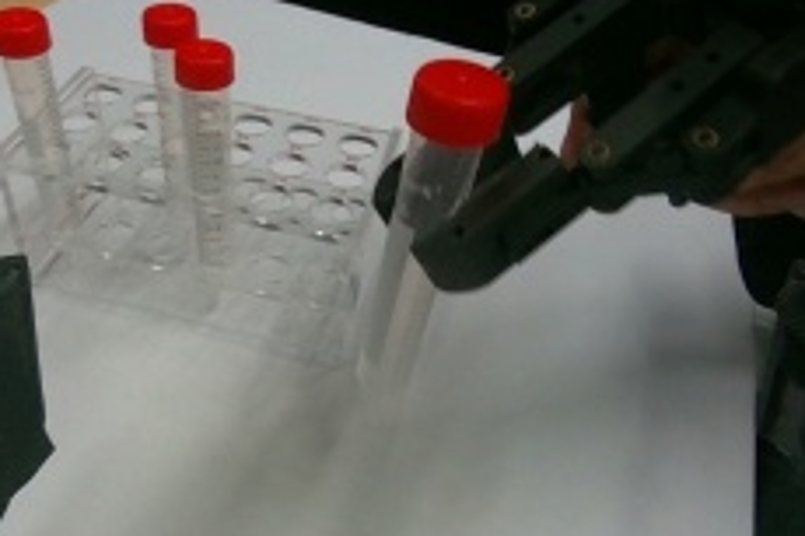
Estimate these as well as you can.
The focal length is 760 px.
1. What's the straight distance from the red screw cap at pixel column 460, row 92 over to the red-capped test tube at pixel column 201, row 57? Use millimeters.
~130 millimeters.
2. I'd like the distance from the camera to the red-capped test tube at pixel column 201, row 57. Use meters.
~0.263 meters.
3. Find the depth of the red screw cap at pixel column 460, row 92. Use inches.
~6.3 inches.
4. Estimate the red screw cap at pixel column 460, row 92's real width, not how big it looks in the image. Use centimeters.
~2.0 centimeters.
